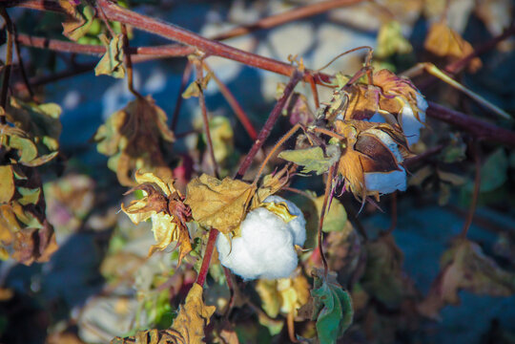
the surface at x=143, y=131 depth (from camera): 57.6 centimetres
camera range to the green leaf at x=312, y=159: 39.7 centimetres
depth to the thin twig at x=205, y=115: 51.6 centimetres
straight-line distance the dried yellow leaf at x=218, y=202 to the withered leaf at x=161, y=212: 3.8 centimetres
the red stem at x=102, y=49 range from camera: 52.1 centimetres
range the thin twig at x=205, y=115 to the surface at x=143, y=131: 8.4 centimetres
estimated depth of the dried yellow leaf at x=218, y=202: 42.0 centimetres
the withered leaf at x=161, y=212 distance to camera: 42.7 centimetres
